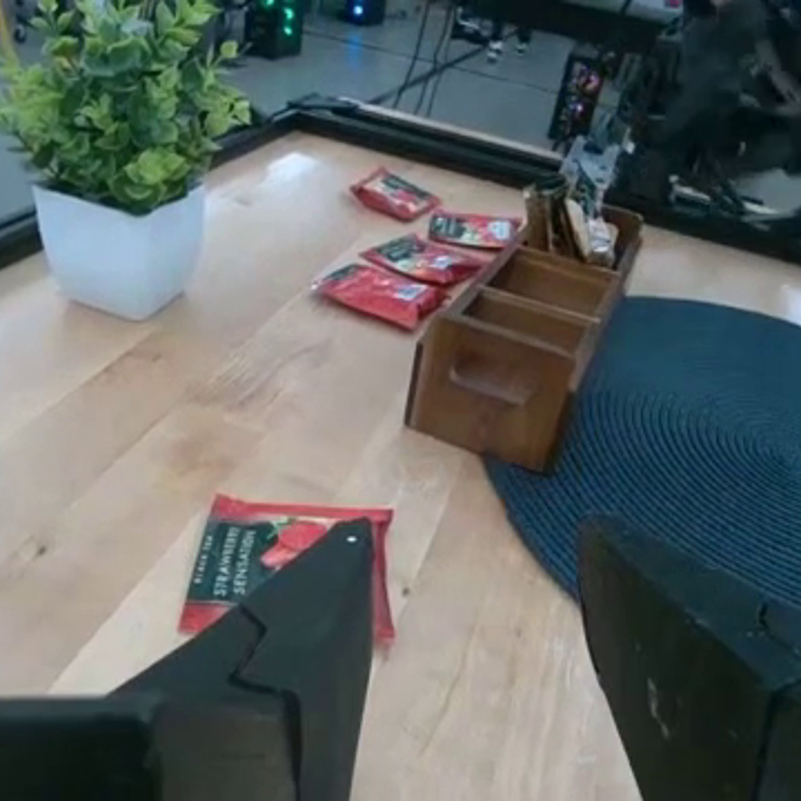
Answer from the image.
### Vertically, in the gripper's view, how far is the red sachet near [256, 535] from the jaws' center line?
94 millimeters down

### how far ahead of the gripper tips is the red sachet near [256, 535] along its axis
roughly 161 millimeters

### The red sachet near [256, 535], relative to the gripper: left side or right side?
left

